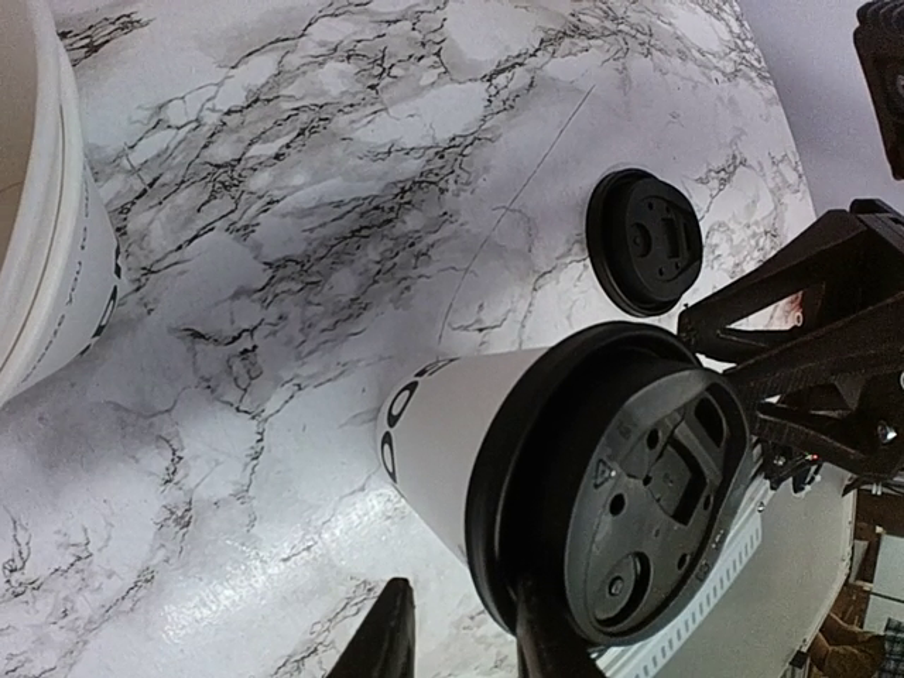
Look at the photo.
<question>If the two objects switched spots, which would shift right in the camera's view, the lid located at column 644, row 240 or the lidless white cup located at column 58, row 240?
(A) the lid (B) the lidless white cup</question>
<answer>(B) the lidless white cup</answer>
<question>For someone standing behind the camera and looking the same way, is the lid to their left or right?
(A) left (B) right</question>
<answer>(B) right</answer>
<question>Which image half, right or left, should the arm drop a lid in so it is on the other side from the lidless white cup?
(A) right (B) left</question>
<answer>(A) right</answer>
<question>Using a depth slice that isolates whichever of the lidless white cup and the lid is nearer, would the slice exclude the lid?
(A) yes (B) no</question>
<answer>(A) yes</answer>
